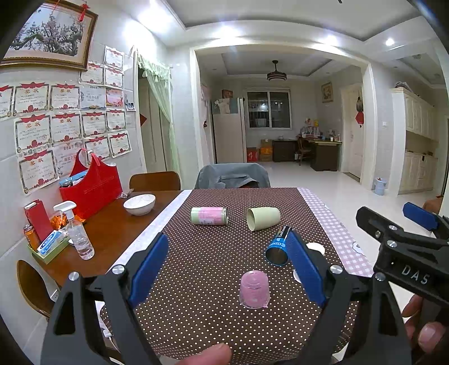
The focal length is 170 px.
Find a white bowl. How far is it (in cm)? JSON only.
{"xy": [142, 208], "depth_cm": 71.0}
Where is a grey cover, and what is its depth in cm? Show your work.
Position in the image: (219, 175)
Edges: (197, 176), (268, 174)
Size in the image = √((268 − 197)² + (176 − 174)²) = 71 px
Physical size ≈ 49.3 cm
Depth = focal length × physical size / size in the image = 170 × 49.3 / 71 = 118.0 cm
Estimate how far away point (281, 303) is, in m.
0.300
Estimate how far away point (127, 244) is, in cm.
52.3
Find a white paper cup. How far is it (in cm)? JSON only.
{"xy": [259, 218], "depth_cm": 55.0}
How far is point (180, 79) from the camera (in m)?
2.180
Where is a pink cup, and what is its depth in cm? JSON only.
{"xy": [254, 287], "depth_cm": 28.8}
